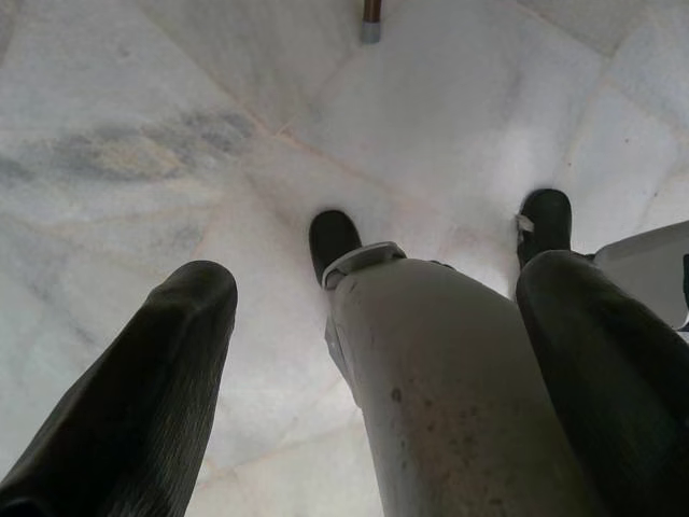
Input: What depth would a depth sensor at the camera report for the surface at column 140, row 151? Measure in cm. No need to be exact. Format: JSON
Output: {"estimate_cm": 52}
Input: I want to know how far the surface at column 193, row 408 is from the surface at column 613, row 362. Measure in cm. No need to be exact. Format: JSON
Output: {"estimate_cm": 7}
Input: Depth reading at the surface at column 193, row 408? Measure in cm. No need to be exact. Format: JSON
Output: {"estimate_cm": 7}
